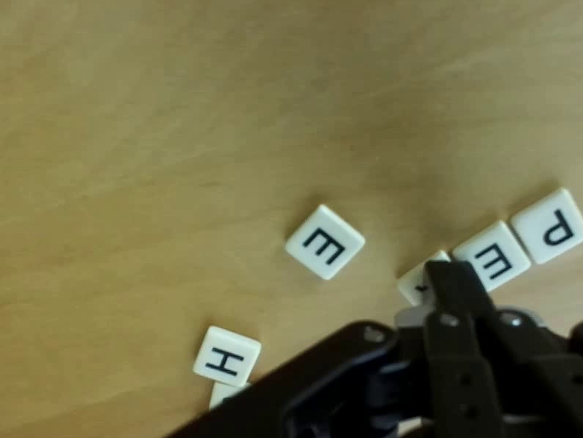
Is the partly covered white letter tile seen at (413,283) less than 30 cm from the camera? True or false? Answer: True
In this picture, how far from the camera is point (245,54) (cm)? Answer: 15.0 cm
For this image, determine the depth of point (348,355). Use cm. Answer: 11.1 cm
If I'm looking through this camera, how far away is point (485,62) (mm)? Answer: 145 mm
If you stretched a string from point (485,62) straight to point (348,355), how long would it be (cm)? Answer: 9.0 cm
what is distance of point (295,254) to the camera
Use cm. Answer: 16.9 cm
